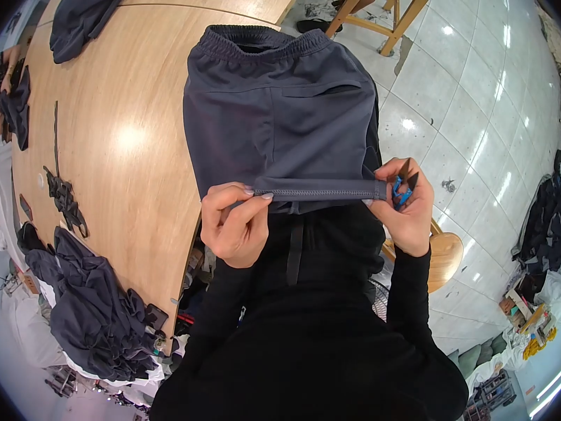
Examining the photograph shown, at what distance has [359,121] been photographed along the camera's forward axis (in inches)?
10.84

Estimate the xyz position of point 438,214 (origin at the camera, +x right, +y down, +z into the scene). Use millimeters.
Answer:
(1127, 29, 1239)

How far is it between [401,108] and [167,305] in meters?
1.40

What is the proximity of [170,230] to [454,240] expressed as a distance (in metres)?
0.91

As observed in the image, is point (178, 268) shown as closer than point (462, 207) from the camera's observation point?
Yes

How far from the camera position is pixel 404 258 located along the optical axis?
30.5 cm

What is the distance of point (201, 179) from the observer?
1.205 ft

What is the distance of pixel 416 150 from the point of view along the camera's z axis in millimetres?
1069

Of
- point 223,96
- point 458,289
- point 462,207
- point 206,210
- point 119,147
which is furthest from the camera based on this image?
point 458,289

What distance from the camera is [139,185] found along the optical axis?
38.4 cm

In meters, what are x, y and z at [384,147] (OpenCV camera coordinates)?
(0.591, -0.357, 1.094)

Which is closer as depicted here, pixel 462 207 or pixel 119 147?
pixel 119 147

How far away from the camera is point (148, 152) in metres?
0.35

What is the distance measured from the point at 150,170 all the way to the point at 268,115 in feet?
0.85

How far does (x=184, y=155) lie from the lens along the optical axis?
1.167ft

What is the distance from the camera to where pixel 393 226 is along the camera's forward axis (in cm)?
24.8

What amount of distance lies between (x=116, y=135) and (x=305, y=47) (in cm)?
40.4

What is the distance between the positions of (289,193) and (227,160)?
15.2cm

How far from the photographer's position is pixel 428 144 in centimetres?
104.4

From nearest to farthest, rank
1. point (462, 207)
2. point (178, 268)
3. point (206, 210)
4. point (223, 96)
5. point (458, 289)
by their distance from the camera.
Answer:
1. point (206, 210)
2. point (223, 96)
3. point (178, 268)
4. point (462, 207)
5. point (458, 289)

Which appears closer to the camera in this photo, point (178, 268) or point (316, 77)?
point (316, 77)

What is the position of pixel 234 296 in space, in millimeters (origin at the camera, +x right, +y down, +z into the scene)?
(-83, 155, 363)

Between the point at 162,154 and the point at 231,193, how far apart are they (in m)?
0.23
